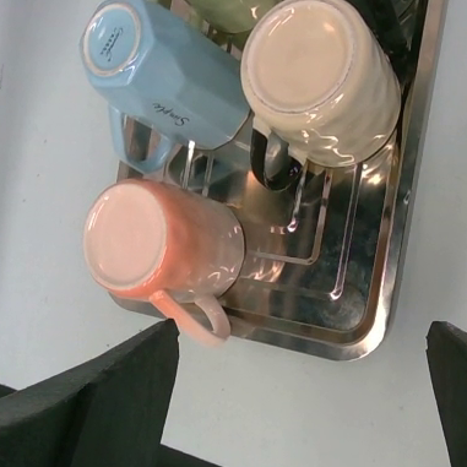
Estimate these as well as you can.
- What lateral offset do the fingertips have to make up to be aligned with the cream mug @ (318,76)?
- Right by 0.8 cm
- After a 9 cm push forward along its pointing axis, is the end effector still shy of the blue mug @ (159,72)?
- Yep
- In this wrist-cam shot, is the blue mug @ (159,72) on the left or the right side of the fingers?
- Left
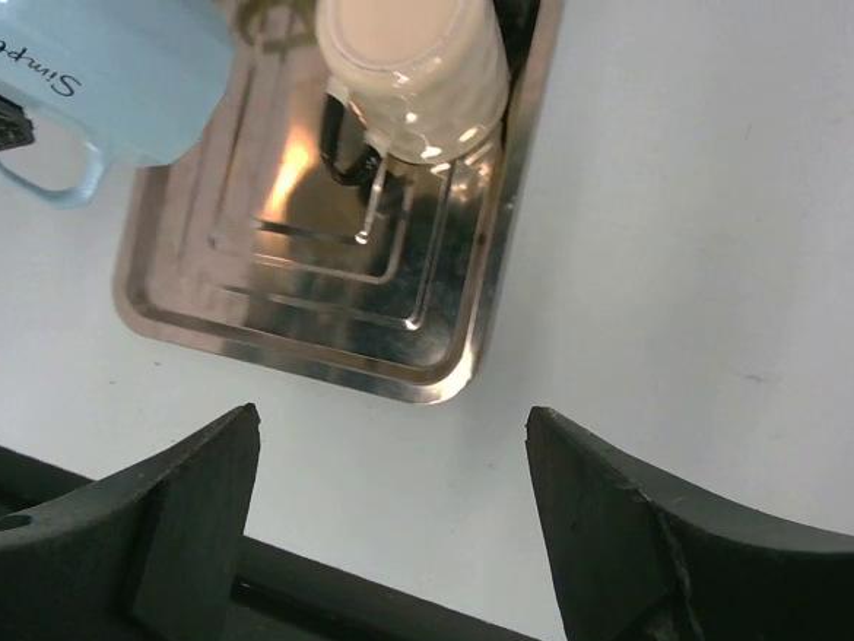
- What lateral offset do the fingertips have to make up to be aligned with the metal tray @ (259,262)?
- Left by 8.8 cm
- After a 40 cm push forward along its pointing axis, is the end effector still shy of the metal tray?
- Nope
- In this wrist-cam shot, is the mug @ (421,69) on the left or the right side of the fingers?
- Right
